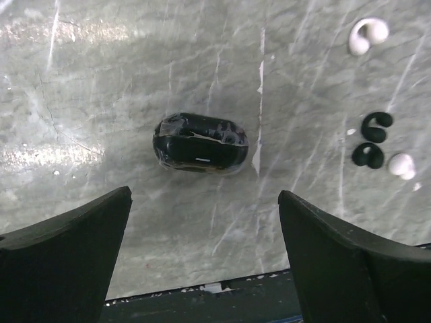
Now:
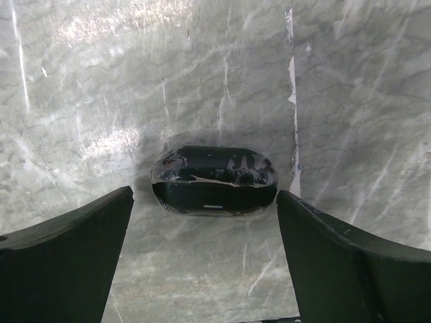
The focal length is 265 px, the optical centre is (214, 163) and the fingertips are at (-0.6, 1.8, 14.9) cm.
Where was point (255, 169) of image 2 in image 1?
[236, 133]
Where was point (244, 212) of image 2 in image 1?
[225, 167]
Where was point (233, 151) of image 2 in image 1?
[220, 119]
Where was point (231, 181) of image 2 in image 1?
[219, 139]
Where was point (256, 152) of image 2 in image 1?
[235, 123]
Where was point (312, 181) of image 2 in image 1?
[268, 154]
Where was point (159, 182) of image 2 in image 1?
[165, 135]
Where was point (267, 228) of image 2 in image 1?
[233, 192]
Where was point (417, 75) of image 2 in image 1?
[334, 86]
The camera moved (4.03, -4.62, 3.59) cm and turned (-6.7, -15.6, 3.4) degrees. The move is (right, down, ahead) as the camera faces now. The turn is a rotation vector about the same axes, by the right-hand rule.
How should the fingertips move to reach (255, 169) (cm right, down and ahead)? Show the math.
Match in image 1: (236, 133)
Lens distortion: small
Corrected for the turn = (236, 133) rotated by (6.7, 15.6, -3.4) degrees = (311, 94)
Shift in y = 94 - 169 = -75 px
Pixels from centre = 94 - 163 = -69 px
Depth = (focal length × move down - pixels from centre × move ahead) / shift = (265 × (-4.62) - (-69) × 3.59) / (-75) = (-1224.3 - (-247.71)) / (-75) = -976.59 / (-75) = 13.0 cm
Right of the camera = (x - centre x) × depth / focal length = (255 - 214) × 13.0 / 265 = 2.0 cm
Down from the camera = (y - centre y) × depth / focal length = (169 - 163) × 13.0 / 265 = 0.3 cm
Offset = (right, down, depth) - fingertips = (2.0, 0.3, 13.0) - (-0.6, 1.8, 14.9) = (2.6, -1.5, -1.9) cm
Is that point where the fingertips would close? no
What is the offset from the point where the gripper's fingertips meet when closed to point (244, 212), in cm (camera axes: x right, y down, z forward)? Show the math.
Match in image 1: (225, 167)
Lens distortion: small
Corrected for the turn = (225, 167) rotated by (6.7, 15.6, -3.4) degrees = (300, 132)
Shift in y = 132 - 212 = -80 px
Pixels from centre = 132 - 163 = -31 px
Depth = (focal length × move down - pixels from centre × move ahead) / shift = (265 × (-4.62) - (-31) × 3.59) / (-80) = (-1224.3 - (-111.29)) / (-80) = -1113.01 / (-80) = 13.9 cm
Right of the camera = (x - centre x) × depth / focal length = (244 - 214) × 13.9 / 265 = 1.6 cm
Down from the camera = (y - centre y) × depth / focal length = (212 - 163) × 13.9 / 265 = 2.6 cm
Offset = (right, down, depth) - fingertips = (1.6, 2.6, 13.9) - (-0.6, 1.8, 14.9) = (2.2, 0.8, -1.0) cm
Is that point where the fingertips would close? maybe
